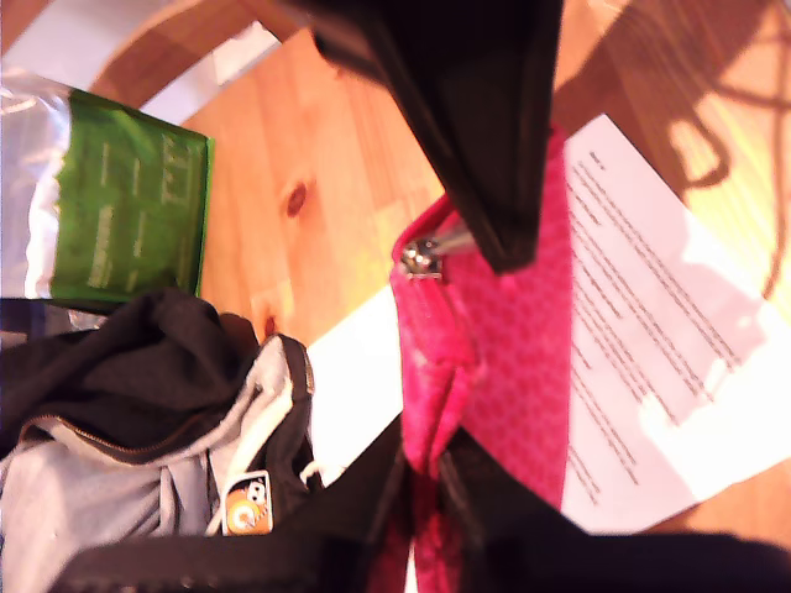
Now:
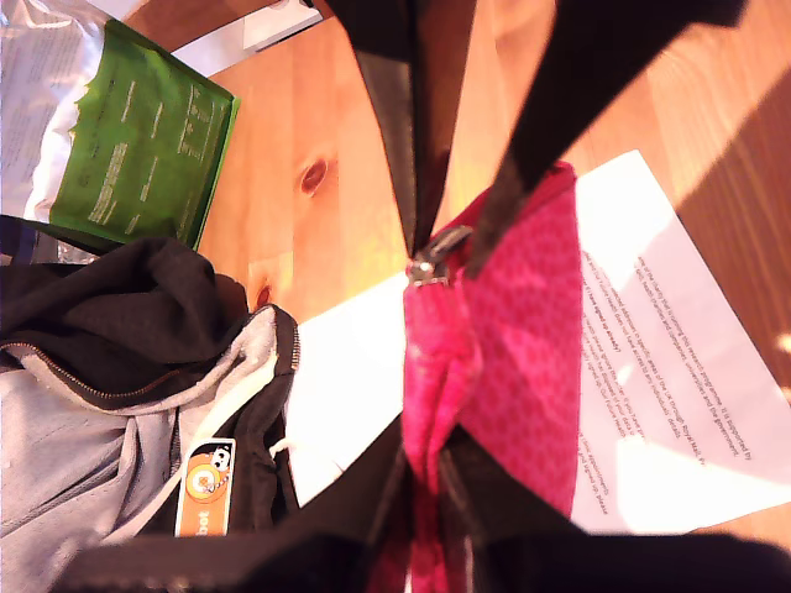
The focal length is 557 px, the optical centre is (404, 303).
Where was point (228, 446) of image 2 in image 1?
[261, 479]
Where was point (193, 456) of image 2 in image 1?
[229, 494]
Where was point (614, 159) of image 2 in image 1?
[583, 127]
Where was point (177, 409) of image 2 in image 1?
[207, 451]
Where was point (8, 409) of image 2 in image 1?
[44, 481]
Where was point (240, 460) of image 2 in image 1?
[275, 490]
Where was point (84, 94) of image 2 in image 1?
[61, 167]
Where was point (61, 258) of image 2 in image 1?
[74, 325]
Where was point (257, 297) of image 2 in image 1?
[264, 328]
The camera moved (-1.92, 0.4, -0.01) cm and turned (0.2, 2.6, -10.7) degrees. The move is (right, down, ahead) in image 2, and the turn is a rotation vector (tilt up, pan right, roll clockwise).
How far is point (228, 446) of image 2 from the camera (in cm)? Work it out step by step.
In image 1: (261, 479)
Lens distortion: small
Corrected for the turn = (261, 479) rotated by (-0.2, -2.6, 10.7) degrees = (203, 451)
Parallax in x = 203 − 228 = -25 px
Pixels from centre = 203 − 404 = -201 px
Depth = (focal length × move right − pixels from centre × move ahead) / parallax = (557 × (-1.92) − (-201) × (-0.01)) / (-25) = (-1069.44 − 2.01) / (-25) = -1071.45 / (-25) = 42.9 cm
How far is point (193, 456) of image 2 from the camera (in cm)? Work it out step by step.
In image 1: (229, 494)
Lens distortion: small
Corrected for the turn = (229, 494) rotated by (-0.2, -2.6, 10.7) degrees = (167, 461)
Parallax in x = 167 − 193 = -26 px
Pixels from centre = 167 − 404 = -237 px
Depth = (focal length × move right − pixels from centre × move ahead) / parallax = (557 × (-1.92) − (-237) × (-0.01)) / (-26) = (-1069.44 − 2.37) / (-26) = -1071.81 / (-26) = 41.2 cm
